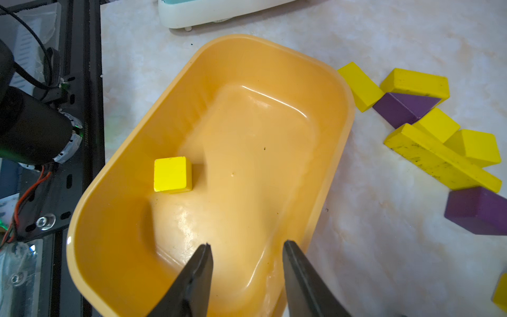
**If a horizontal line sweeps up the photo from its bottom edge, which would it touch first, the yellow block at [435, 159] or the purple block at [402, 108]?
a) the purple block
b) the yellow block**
b)

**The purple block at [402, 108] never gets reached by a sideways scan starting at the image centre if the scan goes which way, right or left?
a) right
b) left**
b)

